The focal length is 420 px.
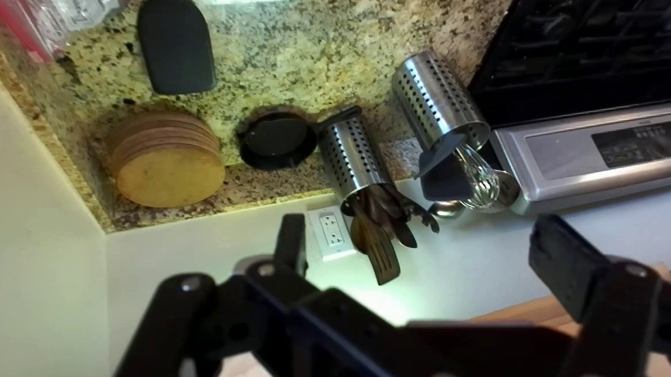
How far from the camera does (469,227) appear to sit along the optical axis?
36.90 inches

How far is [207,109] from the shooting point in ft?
2.454

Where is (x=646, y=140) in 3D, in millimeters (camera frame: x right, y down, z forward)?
(723, -111, 969)

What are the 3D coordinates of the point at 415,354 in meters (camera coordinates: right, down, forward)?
(0.014, 0.030, 0.075)

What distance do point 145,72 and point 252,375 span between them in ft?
1.672

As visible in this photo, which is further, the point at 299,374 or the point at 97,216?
the point at 97,216

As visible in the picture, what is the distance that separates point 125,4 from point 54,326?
399 mm

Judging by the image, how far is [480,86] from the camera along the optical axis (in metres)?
0.910

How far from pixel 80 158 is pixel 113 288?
0.237 meters

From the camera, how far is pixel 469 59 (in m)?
0.842

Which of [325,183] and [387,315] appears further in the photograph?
[325,183]

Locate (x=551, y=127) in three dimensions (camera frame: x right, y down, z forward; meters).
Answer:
(0.482, -0.136, 0.936)

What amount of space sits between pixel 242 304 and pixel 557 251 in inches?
4.10

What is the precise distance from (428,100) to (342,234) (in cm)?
31.4

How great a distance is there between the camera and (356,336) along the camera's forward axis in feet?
0.272

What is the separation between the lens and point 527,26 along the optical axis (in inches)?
31.55

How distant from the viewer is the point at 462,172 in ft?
2.293

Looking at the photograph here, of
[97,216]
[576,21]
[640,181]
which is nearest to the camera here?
[97,216]

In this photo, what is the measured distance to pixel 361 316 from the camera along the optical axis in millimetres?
89

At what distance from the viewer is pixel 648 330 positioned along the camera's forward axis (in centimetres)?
8.5

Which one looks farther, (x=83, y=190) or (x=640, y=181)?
(x=640, y=181)

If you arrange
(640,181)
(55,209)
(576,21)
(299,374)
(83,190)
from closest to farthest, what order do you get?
(299,374)
(55,209)
(83,190)
(576,21)
(640,181)

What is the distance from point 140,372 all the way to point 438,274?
2.722 feet
